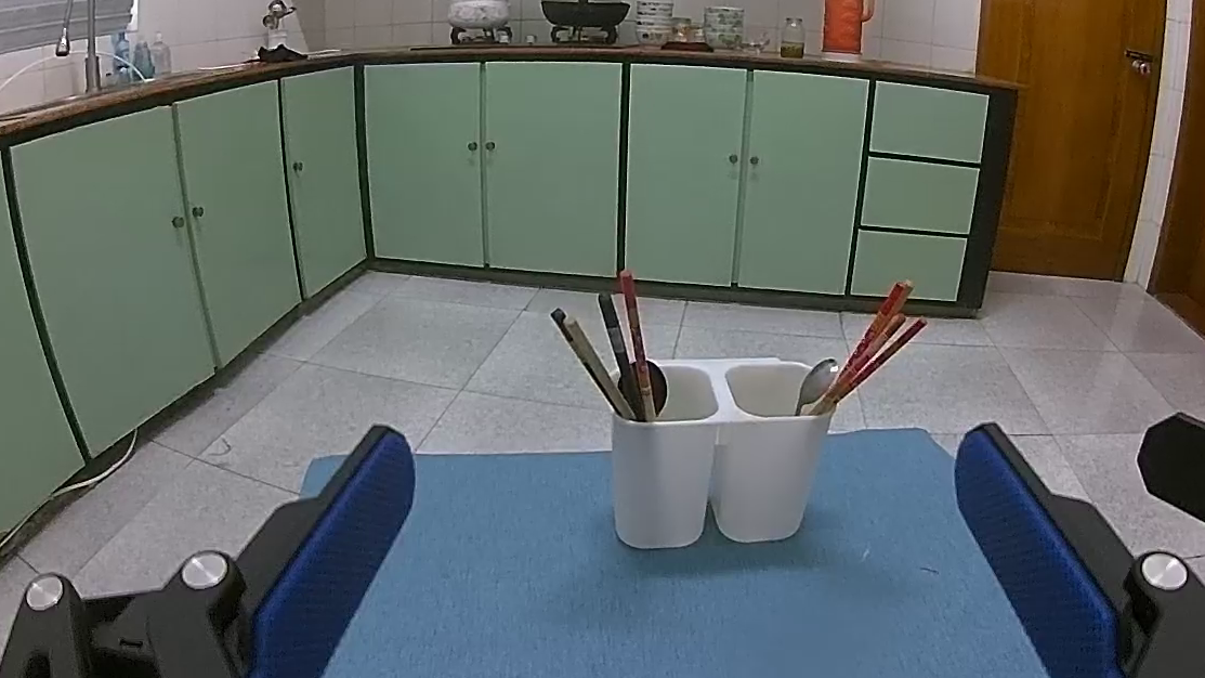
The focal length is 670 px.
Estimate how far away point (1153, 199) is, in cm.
234.7
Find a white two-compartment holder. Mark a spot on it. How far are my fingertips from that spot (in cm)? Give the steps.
Where the fingertips would meet: at (684, 425), depth ≈ 13.1 cm
White two-compartment holder: at (732, 447), depth ≈ 42.8 cm
Forward = object depth - fingertip depth = 42.8 - 13.1 = 29.7 cm
Right of the fingertips ≈ 3.1 cm
Down from the fingertips ≈ 9.5 cm
Distance = sqrt(forward^2 + right^2 + down^2) = sqrt(29.7^2 + 3.1^2 + 9.5^2) = 31.3 cm
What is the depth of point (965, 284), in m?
2.040
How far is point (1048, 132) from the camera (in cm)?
237.9
